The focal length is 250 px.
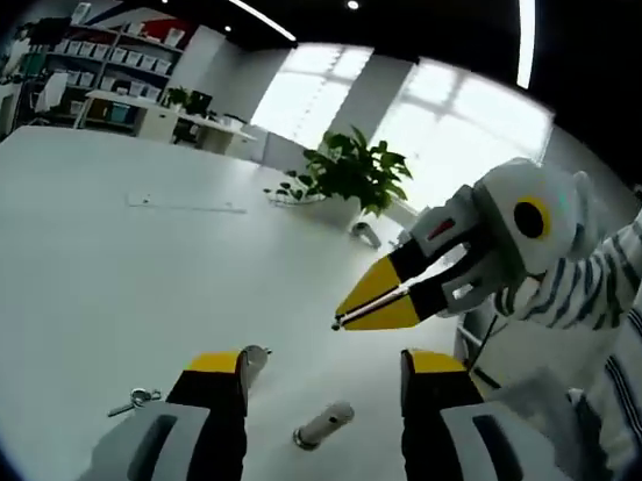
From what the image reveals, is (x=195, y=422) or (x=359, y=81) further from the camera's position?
(x=359, y=81)

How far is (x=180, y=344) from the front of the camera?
0.637 feet

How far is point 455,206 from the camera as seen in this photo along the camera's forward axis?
15.3cm

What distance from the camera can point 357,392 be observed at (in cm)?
24.8

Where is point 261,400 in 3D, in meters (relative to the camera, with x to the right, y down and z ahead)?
(-0.055, 0.147, 0.187)

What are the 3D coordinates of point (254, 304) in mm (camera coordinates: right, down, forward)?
(-88, 85, 307)

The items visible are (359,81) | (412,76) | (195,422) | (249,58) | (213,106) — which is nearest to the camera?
(195,422)

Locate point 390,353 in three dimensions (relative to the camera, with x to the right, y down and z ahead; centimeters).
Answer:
(11.0, 17.8, 34.7)

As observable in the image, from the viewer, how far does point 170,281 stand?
257mm

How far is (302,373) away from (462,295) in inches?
7.35

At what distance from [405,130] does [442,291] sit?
2744mm

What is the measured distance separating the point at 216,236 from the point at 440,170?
2.410 metres

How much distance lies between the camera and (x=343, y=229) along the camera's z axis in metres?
0.897

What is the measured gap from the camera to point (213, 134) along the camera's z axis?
3119 mm

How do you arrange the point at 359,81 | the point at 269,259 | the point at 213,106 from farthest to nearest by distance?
1. the point at 213,106
2. the point at 359,81
3. the point at 269,259

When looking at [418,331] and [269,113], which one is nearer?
[418,331]

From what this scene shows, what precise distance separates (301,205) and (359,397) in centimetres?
74.7

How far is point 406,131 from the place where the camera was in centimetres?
242.1

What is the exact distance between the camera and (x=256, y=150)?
3.634 m

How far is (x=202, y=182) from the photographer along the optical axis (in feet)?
2.008

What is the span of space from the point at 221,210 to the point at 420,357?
51.5 cm

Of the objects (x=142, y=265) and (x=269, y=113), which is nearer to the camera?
(x=142, y=265)

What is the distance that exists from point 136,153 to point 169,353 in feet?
2.175
